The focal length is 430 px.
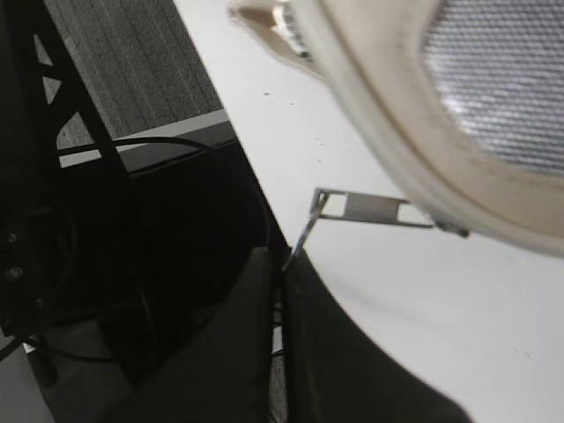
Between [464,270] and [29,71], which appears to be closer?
[464,270]

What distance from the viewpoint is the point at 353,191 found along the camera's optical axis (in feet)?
0.76

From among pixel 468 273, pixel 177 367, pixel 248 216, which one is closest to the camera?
pixel 177 367

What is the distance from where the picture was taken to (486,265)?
8.16 inches

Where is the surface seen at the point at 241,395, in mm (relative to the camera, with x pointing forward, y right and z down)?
(60, -6, 28)

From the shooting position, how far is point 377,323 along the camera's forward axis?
0.774ft

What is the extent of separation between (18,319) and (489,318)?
0.999ft

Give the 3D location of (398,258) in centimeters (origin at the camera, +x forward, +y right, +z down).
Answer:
(22.5, 6.0, 3.3)

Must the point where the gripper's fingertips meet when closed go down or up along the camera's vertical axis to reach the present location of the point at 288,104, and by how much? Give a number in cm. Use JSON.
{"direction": "up", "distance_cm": 7.7}

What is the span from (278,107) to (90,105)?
27.2cm

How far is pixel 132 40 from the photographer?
1.37 m

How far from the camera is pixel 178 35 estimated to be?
4.232 ft

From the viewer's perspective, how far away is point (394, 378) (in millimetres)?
64

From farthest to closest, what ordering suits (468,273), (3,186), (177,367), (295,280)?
1. (3,186)
2. (468,273)
3. (295,280)
4. (177,367)

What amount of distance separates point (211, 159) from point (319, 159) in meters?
0.32

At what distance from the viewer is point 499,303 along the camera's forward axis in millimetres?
207

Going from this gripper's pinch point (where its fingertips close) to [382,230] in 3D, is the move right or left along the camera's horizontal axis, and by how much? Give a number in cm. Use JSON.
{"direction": "right", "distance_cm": 5.3}

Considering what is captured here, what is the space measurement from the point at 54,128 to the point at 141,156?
18.4 centimetres

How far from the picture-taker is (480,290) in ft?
0.69

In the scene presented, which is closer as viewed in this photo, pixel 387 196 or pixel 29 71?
pixel 387 196

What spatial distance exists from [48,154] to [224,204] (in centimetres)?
19.4

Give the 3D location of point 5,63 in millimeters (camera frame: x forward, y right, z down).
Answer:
(361, -230, -109)

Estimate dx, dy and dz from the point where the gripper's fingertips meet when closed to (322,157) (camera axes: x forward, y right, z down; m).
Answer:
(0.118, 0.022, -0.047)

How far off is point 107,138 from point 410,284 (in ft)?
1.19

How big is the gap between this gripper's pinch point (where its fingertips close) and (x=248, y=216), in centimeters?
40.3

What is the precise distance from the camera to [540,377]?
0.667 feet

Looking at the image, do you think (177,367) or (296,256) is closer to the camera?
(177,367)
